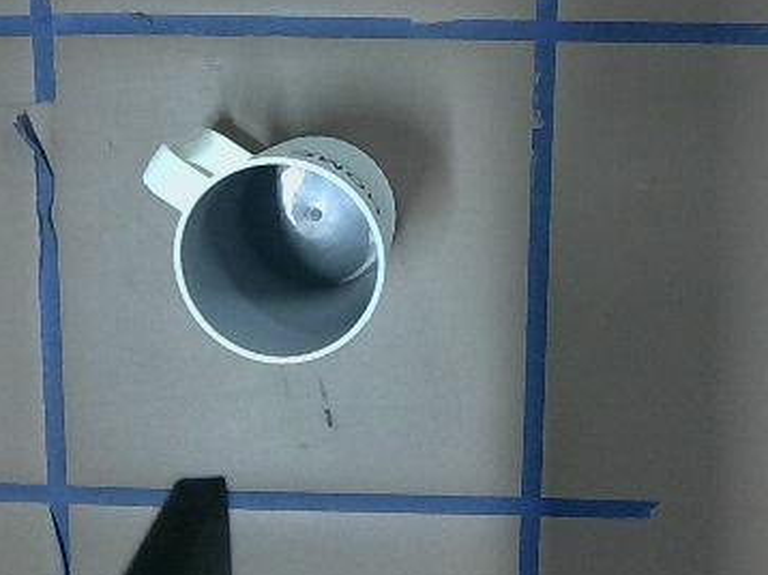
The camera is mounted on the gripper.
**Question:** If arms enter from the left and right edges of the photo and the nearer arm always does the grasp, should the right arm take the handle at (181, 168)?
**Answer:** no

**Question:** Suppose the handle gets nudged to the left in the picture; would it end up more centred?
**Answer:** no

**Question:** Is the cup inside a full-height crop that spans from the image's right edge to the gripper?
**Answer:** no

